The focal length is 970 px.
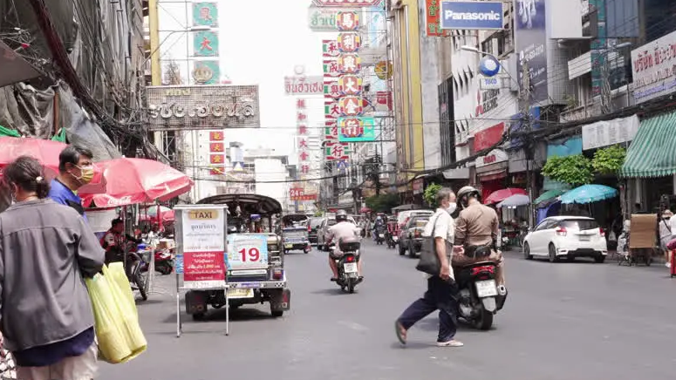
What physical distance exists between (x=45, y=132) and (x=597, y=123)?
67.5 ft

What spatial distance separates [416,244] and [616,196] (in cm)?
868

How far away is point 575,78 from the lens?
130 feet

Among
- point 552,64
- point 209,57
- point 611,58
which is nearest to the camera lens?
point 611,58

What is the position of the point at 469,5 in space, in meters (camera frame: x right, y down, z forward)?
(6.71, -9.38, 49.49)

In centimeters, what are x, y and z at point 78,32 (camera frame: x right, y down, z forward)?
(-677, -412, 2598)

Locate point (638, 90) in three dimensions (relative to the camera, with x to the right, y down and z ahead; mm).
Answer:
(9799, -3255, 31328)

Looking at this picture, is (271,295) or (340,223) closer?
(271,295)

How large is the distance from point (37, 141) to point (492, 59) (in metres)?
37.2

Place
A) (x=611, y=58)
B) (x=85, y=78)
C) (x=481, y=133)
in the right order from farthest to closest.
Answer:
(x=481, y=133) > (x=611, y=58) > (x=85, y=78)

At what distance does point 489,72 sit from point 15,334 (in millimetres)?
44591

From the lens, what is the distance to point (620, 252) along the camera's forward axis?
29174mm

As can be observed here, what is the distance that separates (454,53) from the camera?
68.4 m

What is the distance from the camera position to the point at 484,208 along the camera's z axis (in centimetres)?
1193

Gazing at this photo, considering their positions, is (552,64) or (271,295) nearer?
(271,295)

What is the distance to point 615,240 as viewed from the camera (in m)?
33.8

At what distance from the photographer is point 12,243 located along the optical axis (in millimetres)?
5497

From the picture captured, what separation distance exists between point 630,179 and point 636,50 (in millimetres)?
5276

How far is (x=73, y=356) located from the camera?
18.4 feet

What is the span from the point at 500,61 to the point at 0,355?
4818cm

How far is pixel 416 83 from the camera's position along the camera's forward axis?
8000 cm

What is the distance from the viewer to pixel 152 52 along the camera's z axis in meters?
59.8
